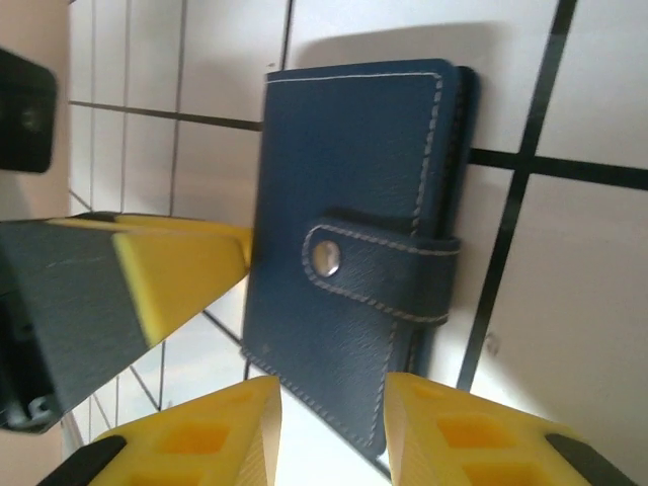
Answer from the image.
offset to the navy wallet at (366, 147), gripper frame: 1cm to the right, 5cm up, 4cm forward
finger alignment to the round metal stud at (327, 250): 0cm to the left, 2cm up
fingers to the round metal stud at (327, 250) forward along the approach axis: 3cm
